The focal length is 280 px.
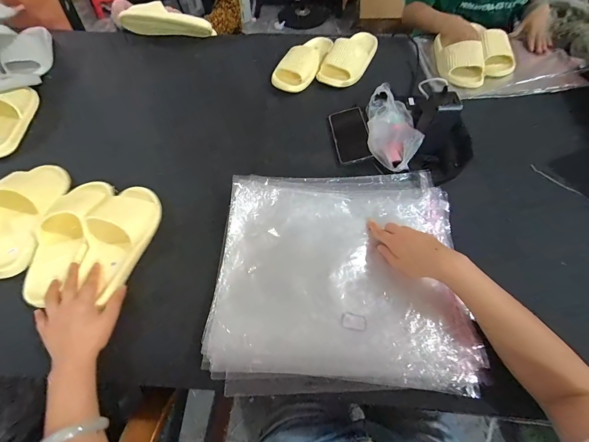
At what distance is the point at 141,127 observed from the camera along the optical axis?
0.70 m

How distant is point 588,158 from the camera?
0.66 m

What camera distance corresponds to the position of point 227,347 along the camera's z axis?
403 millimetres

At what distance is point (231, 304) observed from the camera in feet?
1.43

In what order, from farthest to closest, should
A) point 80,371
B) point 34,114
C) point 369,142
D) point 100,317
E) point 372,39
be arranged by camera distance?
point 372,39 > point 34,114 > point 369,142 > point 100,317 > point 80,371

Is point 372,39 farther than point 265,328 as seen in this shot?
Yes

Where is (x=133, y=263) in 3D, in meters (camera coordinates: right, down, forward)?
(-0.281, 0.073, 0.486)

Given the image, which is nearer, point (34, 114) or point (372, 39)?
point (34, 114)

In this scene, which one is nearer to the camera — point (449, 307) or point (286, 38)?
point (449, 307)

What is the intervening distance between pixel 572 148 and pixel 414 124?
42.7 centimetres

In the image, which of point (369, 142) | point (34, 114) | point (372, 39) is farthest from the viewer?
point (372, 39)

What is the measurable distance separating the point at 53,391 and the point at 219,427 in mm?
874

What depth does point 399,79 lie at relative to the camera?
2.629 ft

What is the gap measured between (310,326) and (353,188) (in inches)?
10.80

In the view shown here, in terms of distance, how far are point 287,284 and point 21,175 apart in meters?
0.57

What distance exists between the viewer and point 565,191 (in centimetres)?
58.2

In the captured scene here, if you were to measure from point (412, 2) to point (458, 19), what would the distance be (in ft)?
0.69

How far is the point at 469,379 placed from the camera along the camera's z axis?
0.38m

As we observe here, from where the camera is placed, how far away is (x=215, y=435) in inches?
40.39

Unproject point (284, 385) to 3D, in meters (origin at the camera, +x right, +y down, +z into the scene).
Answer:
(-0.014, 0.235, 0.397)

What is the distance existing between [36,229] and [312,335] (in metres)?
0.52

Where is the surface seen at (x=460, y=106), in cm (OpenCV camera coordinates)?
(30.6, -21.1, 51.4)

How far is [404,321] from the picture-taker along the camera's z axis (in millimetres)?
419
